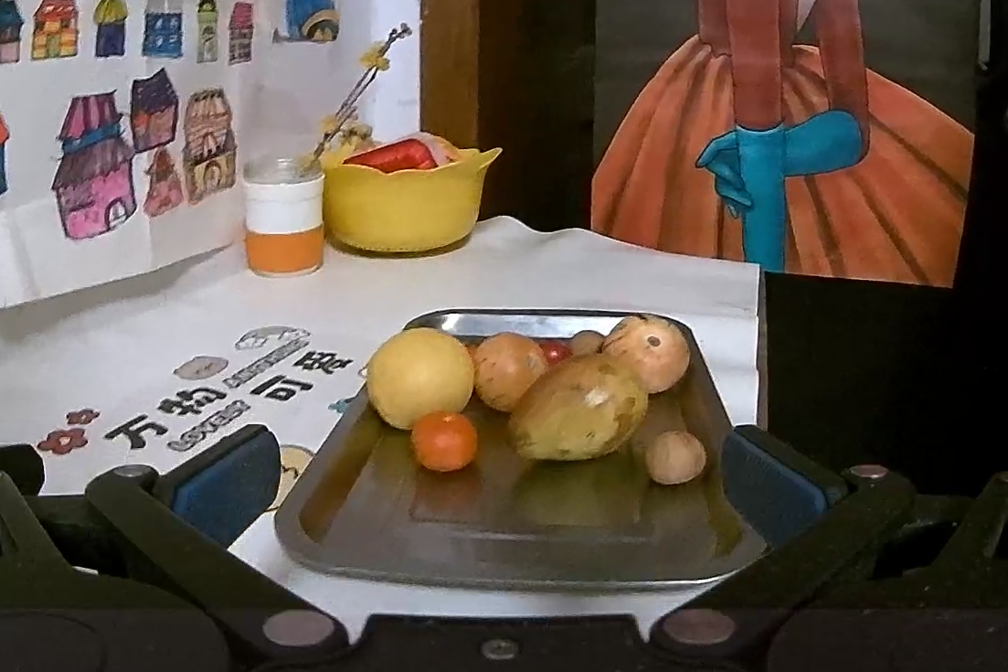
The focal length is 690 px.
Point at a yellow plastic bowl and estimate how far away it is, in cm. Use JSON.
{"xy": [408, 211], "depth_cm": 67.8}
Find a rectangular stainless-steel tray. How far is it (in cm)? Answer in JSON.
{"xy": [504, 521], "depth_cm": 28.8}
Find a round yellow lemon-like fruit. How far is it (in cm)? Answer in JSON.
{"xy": [419, 372], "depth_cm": 35.2}
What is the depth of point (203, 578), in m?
0.06
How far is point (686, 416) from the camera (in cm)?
36.7
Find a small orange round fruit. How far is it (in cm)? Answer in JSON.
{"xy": [444, 438], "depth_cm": 32.4}
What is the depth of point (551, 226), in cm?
107.2
